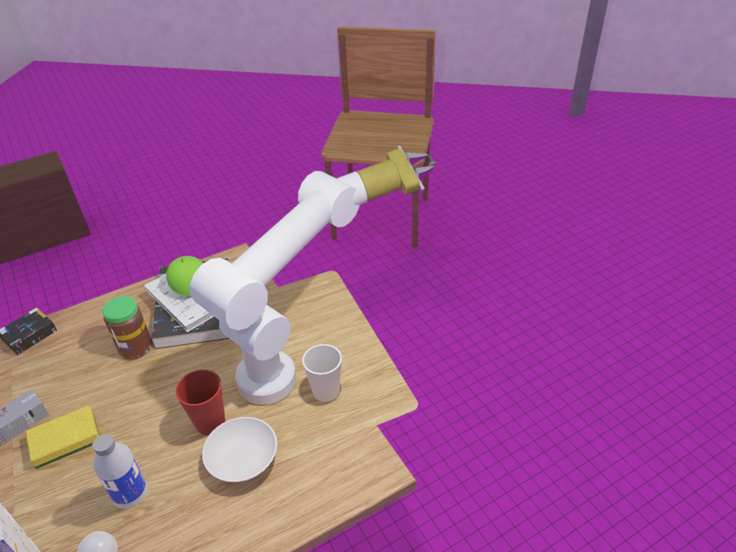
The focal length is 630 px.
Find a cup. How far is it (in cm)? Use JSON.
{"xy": [320, 363], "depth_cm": 118.6}
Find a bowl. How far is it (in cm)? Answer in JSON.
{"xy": [239, 449], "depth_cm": 110.5}
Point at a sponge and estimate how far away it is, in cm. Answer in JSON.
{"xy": [61, 437], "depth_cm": 111.0}
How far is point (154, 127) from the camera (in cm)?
386.3
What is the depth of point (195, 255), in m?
2.929
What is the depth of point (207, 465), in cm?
105.2
